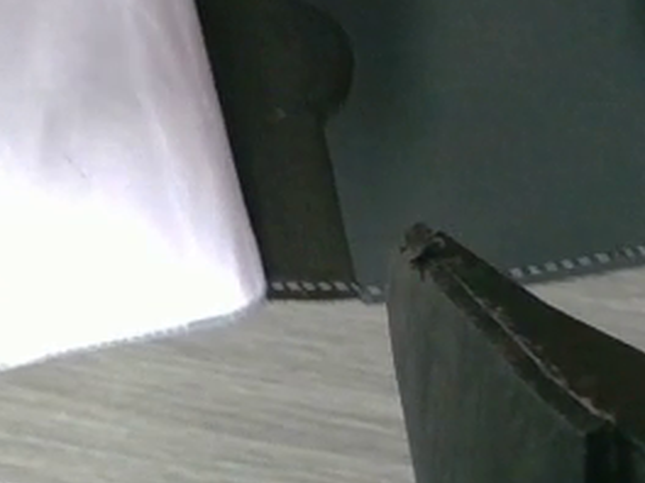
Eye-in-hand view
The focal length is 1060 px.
Give me the direct distance from the surface at (174, 293) to the surface at (582, 206). Report lengths in inches.
about 2.8 inches
What depth would a depth sensor at the camera report for the surface at (174, 293) in inches?
about 7.3 inches
what depth is the surface at (582, 206) at
Report lengths in inches.
about 7.2 inches
